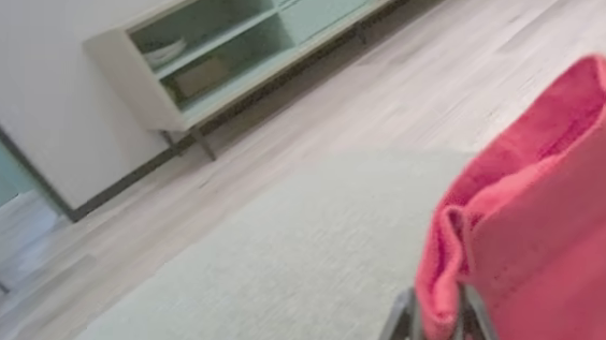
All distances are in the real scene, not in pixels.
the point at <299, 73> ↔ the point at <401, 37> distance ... 0.50 metres.
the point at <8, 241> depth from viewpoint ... 2.42 metres.
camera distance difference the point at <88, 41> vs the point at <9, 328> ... 0.45 metres.
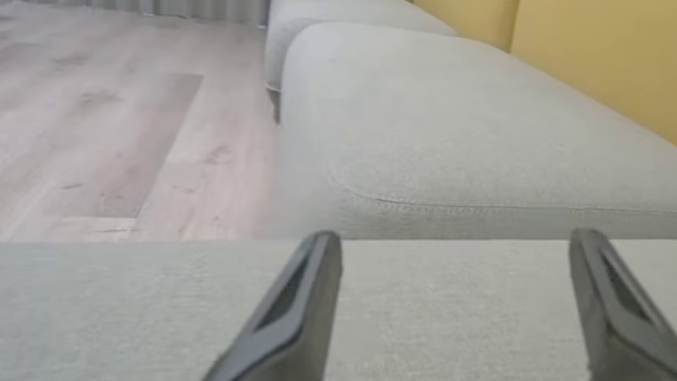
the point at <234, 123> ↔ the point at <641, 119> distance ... 1.15 metres.
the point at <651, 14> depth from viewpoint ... 0.94 metres.
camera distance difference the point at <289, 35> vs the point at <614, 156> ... 1.04 metres.
